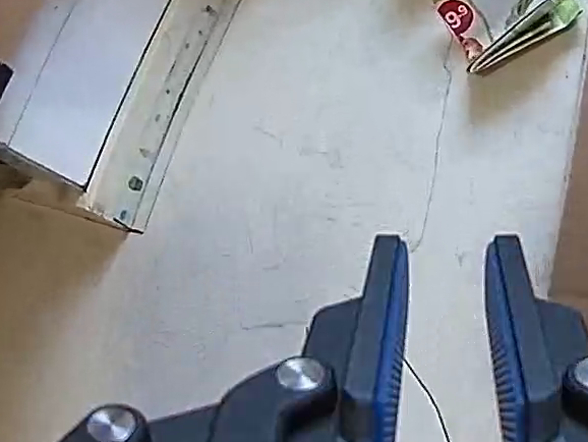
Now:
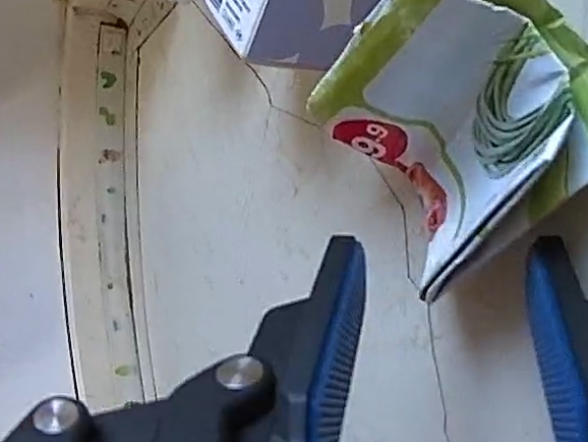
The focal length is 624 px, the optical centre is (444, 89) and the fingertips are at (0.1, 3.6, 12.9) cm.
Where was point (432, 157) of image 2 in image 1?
[481, 33]
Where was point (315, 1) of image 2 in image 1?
out of view
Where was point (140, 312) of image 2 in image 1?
[181, 118]
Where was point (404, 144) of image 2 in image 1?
[470, 22]
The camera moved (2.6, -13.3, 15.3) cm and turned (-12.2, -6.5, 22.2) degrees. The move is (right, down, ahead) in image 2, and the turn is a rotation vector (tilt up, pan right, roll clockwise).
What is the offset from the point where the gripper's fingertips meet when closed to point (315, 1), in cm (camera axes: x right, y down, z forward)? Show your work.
Same point in image 1: out of view, so can't triangulate
Depth ~ 16.1 cm
Right of the camera = (x - centre x) * depth / focal length = (315 - 444) * 16.1 / 624 = -3.3 cm
Down from the camera = (y - centre y) * depth / focal length = (1 - 89) * 16.1 / 624 = -2.3 cm
Offset = (right, down, depth) - fingertips = (-3.3, -2.3, 16.1) - (0.1, 3.6, 12.9) = (-3.4, -5.9, 3.2) cm
Between the fingers? no
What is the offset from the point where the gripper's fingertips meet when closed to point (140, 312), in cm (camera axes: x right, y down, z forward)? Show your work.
Same point in image 1: (181, 118)
Lens distortion: too large to triangulate
Depth ~ 30.4 cm
Right of the camera ~ -17.0 cm
Down from the camera ~ 12.4 cm
Offset = (right, down, depth) - fingertips = (-17.0, 12.4, 30.4) - (0.1, 3.6, 12.9) = (-17.1, 8.8, 17.5) cm
Between the fingers? no
